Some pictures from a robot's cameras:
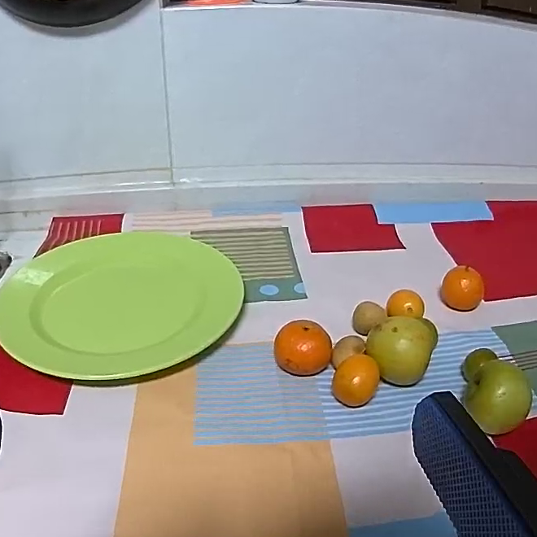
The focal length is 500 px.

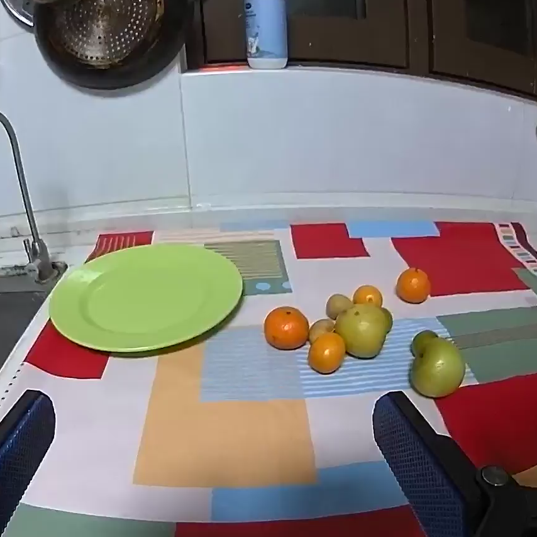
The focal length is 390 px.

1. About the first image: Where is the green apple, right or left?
right
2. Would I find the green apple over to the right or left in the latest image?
right
